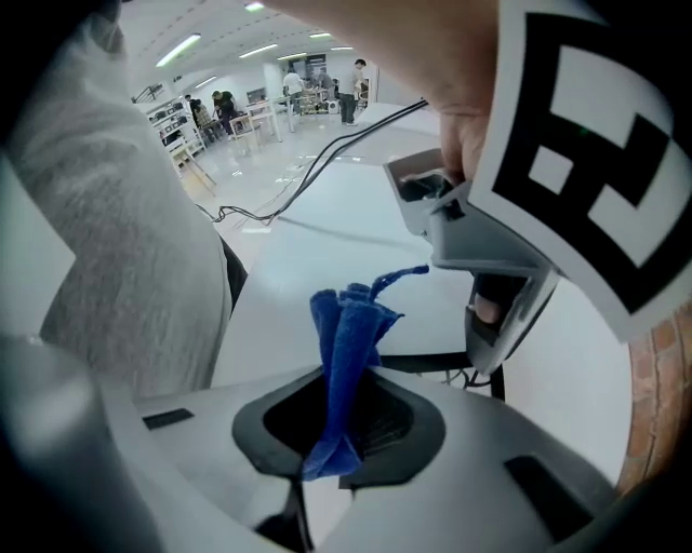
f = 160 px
Query: I want to know how far point (254, 186) is from the camera. I need it in inches.
Result: about 69.5 inches
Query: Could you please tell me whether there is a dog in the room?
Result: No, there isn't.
Query: I'd like to know which is nearer the camera: point (394, 198) or point (410, 352).
Result: point (410, 352)
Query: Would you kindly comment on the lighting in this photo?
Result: The room is brightly lit by ceiling lights, while the corners of the picture are dark.
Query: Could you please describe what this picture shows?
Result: A gripper holds a bunched blue cloth near a white table, with a hand and a grey device at the right and several people in a room behind.
Query: how far apart point (287, 220) and the blue cloth at (346, 346)
I need it in inches.
Result: about 7.8 inches
Query: What depth would a depth sensor at the camera report for the blue cloth at (346, 346), in inches?
Result: about 3.0 inches
